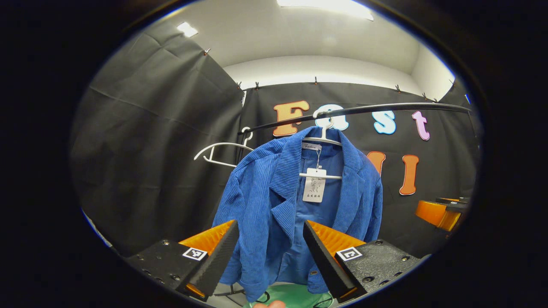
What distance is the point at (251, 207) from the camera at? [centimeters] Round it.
25 centimeters.

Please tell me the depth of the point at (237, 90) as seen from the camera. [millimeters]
1065 millimeters.

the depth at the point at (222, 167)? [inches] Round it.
37 inches.

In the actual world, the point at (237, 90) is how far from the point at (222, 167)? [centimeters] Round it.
77 centimeters.

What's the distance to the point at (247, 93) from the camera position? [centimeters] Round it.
118 centimeters.

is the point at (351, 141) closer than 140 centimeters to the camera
Yes.

